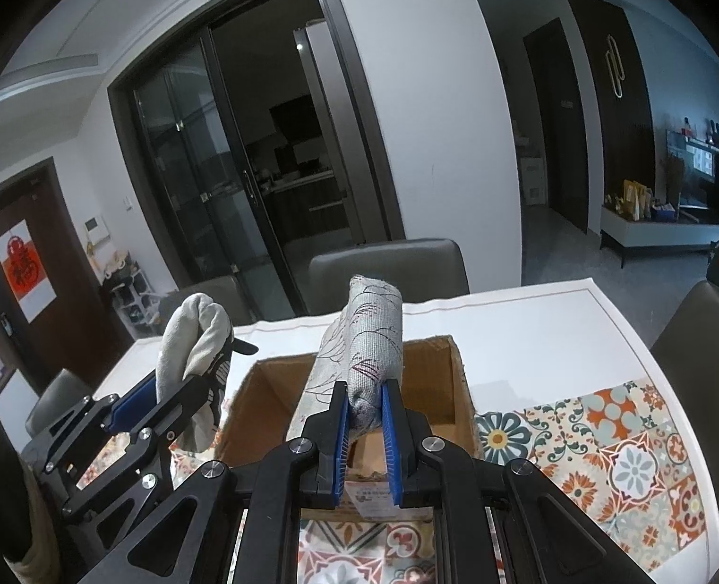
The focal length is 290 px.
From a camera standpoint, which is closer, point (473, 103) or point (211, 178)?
point (473, 103)

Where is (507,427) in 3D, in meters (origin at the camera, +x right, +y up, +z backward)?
(0.191, -0.173, -0.311)

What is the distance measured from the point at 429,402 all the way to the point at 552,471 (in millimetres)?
183

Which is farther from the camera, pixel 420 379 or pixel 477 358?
pixel 477 358

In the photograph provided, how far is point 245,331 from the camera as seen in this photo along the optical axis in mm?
692

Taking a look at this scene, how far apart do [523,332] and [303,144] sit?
360.9 cm

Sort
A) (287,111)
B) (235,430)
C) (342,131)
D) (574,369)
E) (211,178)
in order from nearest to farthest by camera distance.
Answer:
(235,430)
(574,369)
(342,131)
(211,178)
(287,111)

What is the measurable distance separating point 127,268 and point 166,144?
0.922 m

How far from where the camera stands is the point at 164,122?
1.256m

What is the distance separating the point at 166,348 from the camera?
12.6 centimetres

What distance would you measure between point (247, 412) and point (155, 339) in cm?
79.1

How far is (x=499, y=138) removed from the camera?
1048mm

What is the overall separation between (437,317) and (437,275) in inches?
4.00

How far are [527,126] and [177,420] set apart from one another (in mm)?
3767

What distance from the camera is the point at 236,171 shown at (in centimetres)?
141.6

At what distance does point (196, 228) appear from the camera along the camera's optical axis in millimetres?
1645

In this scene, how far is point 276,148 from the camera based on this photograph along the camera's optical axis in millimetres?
3358

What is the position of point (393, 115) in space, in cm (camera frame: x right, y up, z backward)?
(14.0, 76.2, -108.2)

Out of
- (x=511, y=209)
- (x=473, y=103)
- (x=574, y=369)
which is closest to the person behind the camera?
(x=574, y=369)

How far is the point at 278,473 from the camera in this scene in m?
0.059

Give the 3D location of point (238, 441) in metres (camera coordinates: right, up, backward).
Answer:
(-0.125, -0.151, -0.251)

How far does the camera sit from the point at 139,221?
59.60 inches

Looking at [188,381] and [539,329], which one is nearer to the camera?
[188,381]
